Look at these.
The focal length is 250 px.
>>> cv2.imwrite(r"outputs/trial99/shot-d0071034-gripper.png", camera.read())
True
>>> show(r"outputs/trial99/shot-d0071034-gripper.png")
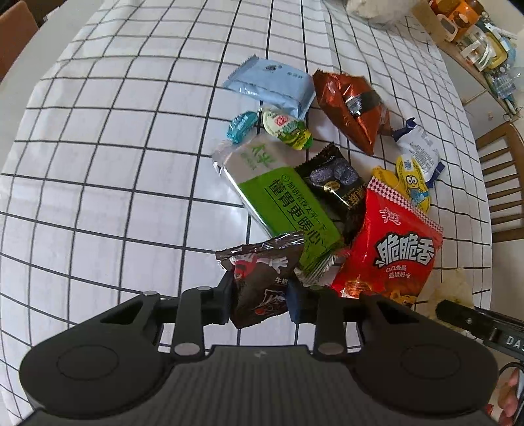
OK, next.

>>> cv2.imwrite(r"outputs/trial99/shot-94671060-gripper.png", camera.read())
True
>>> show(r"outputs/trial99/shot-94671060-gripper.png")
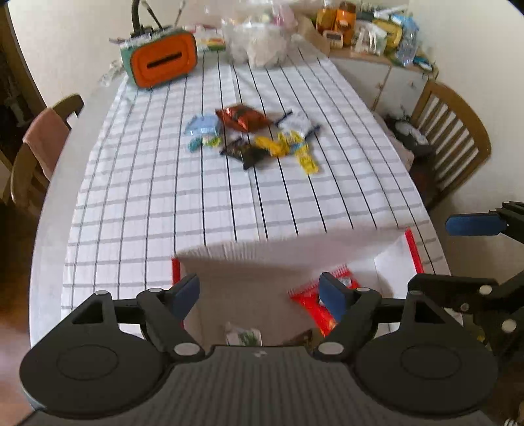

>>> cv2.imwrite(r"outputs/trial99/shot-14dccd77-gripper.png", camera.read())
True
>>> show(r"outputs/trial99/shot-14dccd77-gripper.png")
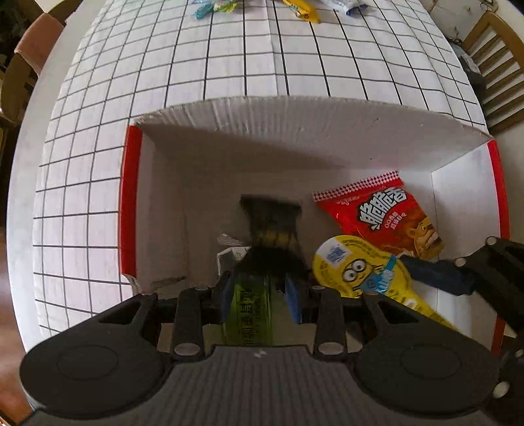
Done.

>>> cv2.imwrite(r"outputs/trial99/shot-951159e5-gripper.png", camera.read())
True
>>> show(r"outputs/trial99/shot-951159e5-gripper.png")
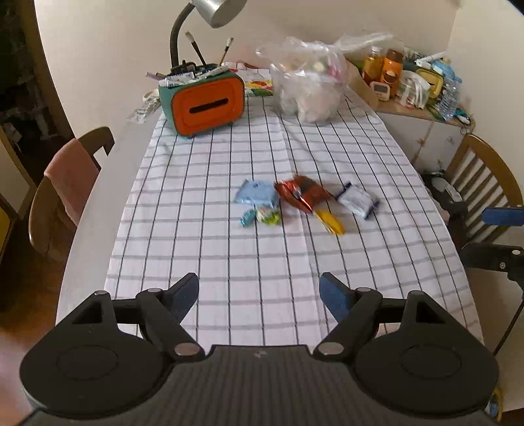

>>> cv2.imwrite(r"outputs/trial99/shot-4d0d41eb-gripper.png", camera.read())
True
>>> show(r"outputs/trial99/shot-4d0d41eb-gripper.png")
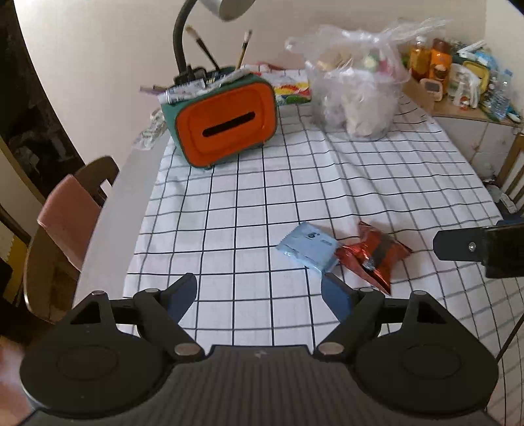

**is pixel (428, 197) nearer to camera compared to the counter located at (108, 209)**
yes

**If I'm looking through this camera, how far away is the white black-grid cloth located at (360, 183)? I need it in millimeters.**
389

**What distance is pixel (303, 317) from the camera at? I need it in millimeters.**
274

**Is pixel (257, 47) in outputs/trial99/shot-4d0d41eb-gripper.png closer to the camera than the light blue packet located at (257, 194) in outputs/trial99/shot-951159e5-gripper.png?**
no

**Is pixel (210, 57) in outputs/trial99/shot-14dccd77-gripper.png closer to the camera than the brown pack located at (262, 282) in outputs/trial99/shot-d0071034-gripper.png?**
no

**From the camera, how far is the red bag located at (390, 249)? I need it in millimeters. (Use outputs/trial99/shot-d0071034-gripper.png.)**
173

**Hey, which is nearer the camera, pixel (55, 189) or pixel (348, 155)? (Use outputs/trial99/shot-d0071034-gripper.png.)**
pixel (55, 189)

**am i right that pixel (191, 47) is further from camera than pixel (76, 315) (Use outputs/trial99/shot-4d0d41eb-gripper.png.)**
yes

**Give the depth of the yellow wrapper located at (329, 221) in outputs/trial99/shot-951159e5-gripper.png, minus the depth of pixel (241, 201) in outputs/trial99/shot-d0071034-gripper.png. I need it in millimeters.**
206

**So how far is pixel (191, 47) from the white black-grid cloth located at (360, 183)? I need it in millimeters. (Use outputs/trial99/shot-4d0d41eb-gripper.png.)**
658

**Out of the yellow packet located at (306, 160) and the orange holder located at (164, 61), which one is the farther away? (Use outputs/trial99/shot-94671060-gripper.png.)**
orange holder

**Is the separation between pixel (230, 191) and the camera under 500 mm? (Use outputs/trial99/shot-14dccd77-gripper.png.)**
yes

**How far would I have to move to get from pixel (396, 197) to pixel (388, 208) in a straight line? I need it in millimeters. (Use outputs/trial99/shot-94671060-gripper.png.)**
40

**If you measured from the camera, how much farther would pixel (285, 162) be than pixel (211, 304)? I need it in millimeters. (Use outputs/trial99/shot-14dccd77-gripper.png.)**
121

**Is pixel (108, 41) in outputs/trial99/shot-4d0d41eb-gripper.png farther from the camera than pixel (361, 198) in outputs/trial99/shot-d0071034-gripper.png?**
yes

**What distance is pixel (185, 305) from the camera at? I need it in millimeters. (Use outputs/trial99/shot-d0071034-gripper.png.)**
83

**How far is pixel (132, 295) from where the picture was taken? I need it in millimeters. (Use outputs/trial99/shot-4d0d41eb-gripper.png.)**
310

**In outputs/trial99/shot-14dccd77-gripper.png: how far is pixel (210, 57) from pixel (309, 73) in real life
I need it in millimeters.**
124

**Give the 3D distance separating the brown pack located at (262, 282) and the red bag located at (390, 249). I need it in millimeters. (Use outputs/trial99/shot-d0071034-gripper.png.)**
114

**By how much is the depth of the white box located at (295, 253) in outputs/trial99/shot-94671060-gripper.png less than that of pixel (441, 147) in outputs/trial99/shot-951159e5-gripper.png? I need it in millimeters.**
539

